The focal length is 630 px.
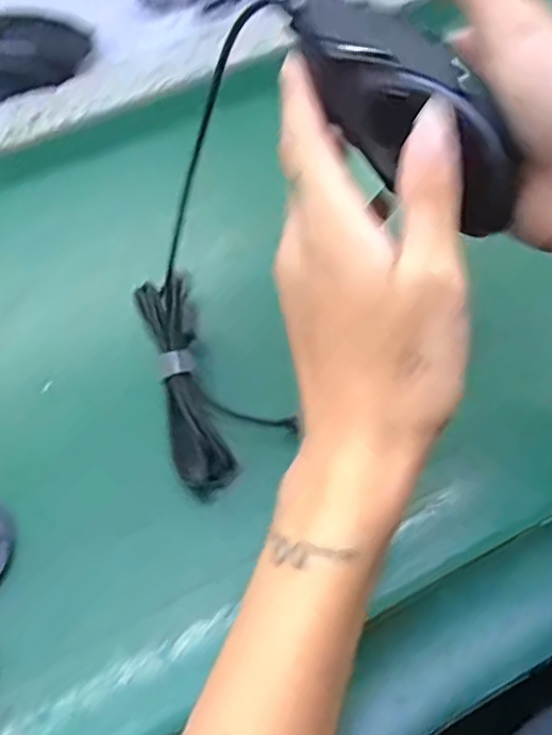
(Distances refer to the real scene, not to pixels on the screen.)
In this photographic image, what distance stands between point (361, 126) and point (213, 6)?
0.365 m

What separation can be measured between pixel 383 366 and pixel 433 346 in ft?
0.058

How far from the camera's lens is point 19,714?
27.1cm

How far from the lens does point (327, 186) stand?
0.221 meters

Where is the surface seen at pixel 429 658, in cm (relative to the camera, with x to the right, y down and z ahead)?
(6.9, 13.1, 27.2)

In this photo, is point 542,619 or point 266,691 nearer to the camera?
point 266,691

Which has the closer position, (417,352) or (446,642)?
(417,352)

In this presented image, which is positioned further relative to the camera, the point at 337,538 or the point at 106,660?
the point at 106,660

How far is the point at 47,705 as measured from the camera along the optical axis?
273 millimetres

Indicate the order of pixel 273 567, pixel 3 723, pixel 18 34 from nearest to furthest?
pixel 273 567 → pixel 3 723 → pixel 18 34

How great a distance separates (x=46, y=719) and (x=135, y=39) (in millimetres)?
487

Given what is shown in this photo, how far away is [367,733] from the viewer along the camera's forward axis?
0.843 ft

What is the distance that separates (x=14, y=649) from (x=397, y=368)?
8.72 inches

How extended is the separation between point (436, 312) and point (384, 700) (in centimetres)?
17.3

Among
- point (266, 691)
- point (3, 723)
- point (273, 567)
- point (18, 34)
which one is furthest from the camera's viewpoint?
point (18, 34)

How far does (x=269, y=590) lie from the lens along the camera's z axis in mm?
216

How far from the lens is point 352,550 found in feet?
0.666

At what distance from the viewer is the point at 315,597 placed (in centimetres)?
20.2

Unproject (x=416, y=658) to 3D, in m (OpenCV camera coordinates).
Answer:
(0.063, 0.131, 0.272)

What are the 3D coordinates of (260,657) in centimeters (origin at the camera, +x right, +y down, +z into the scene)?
(-0.5, 9.8, 20.6)

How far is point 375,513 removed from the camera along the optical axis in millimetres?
206

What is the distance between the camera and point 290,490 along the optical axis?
225mm
